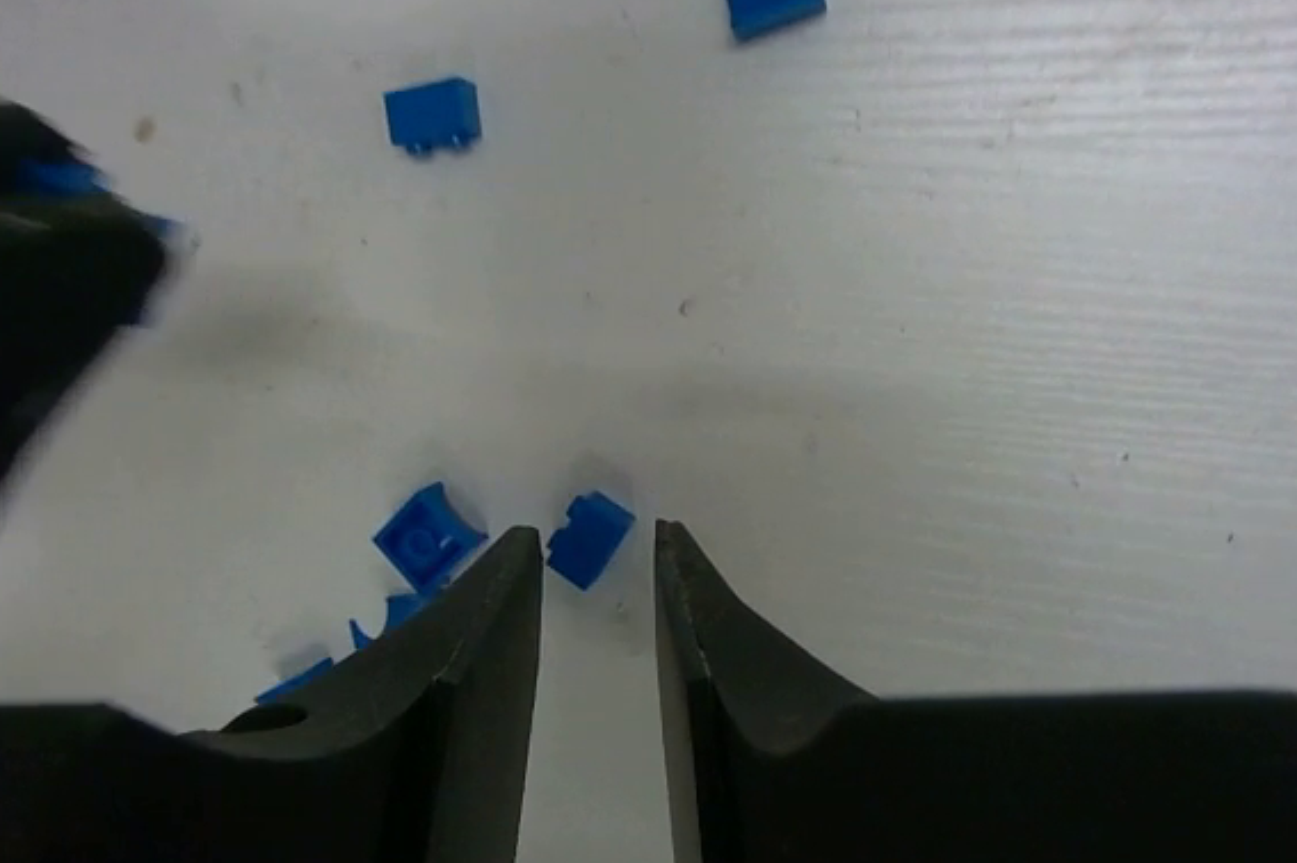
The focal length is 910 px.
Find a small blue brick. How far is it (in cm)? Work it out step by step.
Position in the image: (581, 551)
Endpoints: (562, 574), (611, 500)
Span in pixels = sqrt((611 - 562)^2 + (574 - 500)^2) = 89 px
Actual span ≈ 1.7 cm
Depth = focal length * actual span / span in pixels = 910 * 1.7 / 89 = 17.4 cm
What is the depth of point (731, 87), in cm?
15.8
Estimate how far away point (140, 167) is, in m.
0.193
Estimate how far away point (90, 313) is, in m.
0.103
